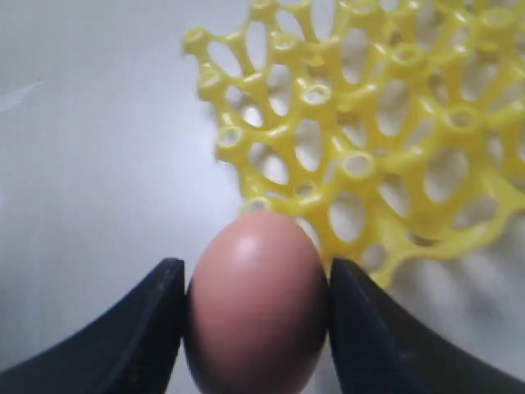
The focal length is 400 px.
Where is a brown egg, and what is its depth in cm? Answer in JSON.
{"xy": [257, 316], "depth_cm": 10.3}
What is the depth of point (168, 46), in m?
0.34
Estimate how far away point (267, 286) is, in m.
0.11
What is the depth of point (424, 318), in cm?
18.8
